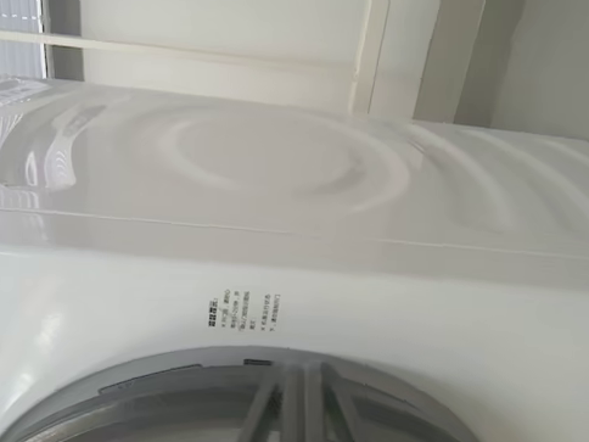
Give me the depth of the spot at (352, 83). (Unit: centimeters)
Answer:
Approx. 130.9 cm
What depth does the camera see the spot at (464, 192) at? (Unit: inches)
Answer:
Approx. 22.5 in
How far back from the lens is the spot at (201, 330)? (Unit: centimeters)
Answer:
Approx. 38.9 cm
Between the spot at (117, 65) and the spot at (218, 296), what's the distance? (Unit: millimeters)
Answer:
Approx. 1010 mm
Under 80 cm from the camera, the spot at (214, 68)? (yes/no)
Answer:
No
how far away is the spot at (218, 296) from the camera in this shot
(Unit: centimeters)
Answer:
Approx. 38.7 cm
